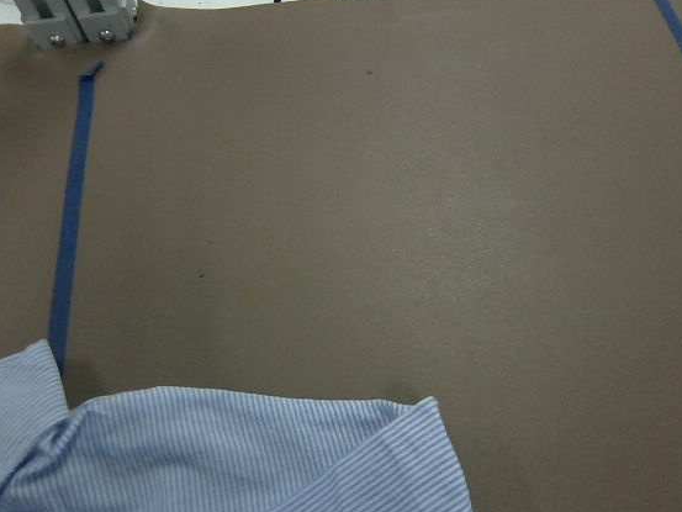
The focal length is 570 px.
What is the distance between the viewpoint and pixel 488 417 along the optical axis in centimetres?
26.6

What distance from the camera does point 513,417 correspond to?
0.870ft

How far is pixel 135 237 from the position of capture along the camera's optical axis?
0.323 metres

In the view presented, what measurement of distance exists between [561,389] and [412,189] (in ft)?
0.445

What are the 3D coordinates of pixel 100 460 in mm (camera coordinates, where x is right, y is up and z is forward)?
(-110, -94, 261)

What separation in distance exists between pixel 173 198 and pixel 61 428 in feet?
0.451

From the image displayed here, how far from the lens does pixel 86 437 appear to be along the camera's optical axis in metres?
0.264

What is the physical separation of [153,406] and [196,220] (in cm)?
10.7

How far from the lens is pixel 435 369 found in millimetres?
278

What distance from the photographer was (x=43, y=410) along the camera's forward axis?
27.0 centimetres

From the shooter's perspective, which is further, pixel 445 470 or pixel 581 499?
pixel 581 499

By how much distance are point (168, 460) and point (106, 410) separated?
0.038 meters

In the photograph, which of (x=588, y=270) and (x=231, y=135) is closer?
(x=588, y=270)

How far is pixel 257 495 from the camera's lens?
0.254m

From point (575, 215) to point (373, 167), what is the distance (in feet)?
0.389

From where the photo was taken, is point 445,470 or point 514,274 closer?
point 445,470

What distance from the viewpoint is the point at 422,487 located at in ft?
0.736

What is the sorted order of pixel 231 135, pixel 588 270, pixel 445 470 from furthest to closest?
pixel 231 135 > pixel 588 270 > pixel 445 470

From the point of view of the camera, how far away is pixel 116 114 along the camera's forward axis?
368 millimetres

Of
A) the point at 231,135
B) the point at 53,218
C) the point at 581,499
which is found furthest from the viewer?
the point at 231,135

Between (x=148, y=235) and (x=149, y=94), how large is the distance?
4.26 inches

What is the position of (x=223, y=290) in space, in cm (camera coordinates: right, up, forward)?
(-6.2, -1.8, 30.4)

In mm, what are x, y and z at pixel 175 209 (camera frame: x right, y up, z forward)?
(-95, 27, 331)
